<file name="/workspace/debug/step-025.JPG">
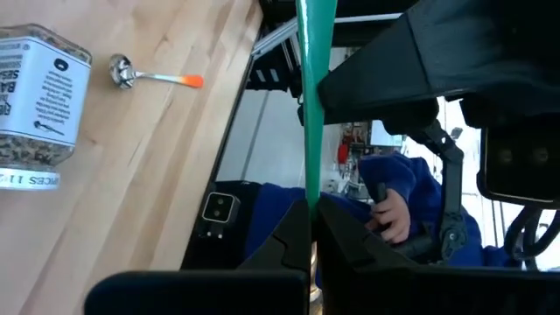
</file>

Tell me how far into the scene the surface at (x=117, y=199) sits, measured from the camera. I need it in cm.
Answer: 29.3
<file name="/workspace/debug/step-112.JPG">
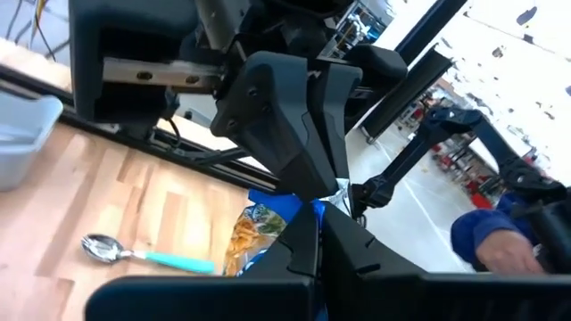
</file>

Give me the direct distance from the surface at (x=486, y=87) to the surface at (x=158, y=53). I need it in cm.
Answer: 468.9
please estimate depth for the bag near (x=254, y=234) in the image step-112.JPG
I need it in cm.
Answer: 13.0
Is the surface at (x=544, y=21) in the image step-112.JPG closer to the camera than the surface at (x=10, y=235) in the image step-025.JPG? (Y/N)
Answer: N
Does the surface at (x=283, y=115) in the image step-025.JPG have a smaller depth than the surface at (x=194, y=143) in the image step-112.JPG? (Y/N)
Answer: N
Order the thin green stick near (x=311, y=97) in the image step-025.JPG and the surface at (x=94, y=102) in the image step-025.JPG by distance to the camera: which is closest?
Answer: thin green stick near (x=311, y=97) in the image step-025.JPG
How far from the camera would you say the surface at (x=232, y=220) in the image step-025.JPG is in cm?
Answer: 42.5
